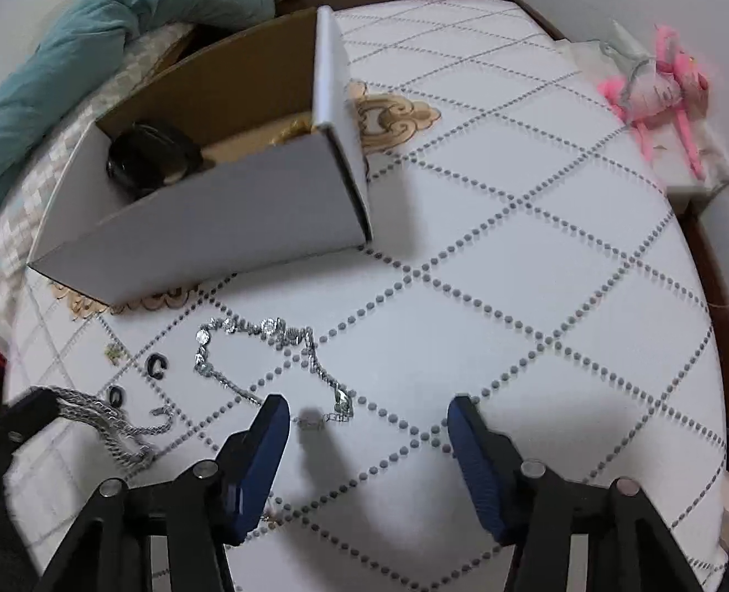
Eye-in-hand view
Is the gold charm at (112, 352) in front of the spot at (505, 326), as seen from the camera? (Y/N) N.
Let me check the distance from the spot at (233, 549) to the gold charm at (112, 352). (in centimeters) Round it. 14 centimeters.
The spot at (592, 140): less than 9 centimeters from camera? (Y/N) N.
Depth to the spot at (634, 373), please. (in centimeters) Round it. 11 centimeters.
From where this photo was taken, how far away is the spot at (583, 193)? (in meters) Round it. 0.14 meters.
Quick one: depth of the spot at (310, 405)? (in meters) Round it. 0.13 meters.
